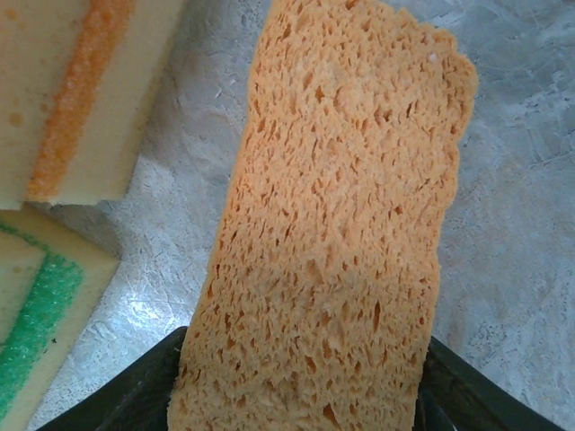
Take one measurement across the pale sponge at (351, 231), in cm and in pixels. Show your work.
Actual size ≈ 4.4 cm
Opposite edges: (226, 206), (436, 248)
Apparent size = sqrt((436 - 226)^2 + (248 - 206)^2) = 214 px
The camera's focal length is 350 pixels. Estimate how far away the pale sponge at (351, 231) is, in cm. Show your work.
Depth = focal length * actual size / apparent size = 350 * 4.4 / 214 = 7.2 cm
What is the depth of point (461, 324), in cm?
10.4
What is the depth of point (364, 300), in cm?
7.2
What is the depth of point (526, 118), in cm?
10.1
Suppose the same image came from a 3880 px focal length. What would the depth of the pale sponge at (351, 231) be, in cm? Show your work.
Depth = focal length * actual size / apparent size = 3880 * 4.4 / 214 = 79.8 cm
